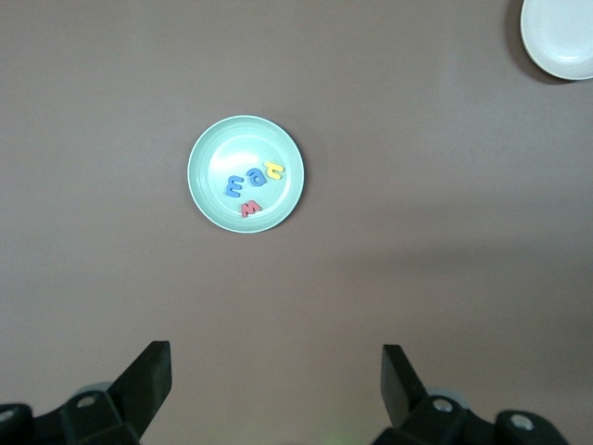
* **the surface at 442,151 distance from the surface at 553,242 (cm):** 26.8
* **line length the surface at 251,303 to the surface at 374,376 (cm):** 27.9
* **sensor-to-surface at 442,151 distance (cm):** 62.8
* **camera range to the surface at 528,169 (cm):** 63.1
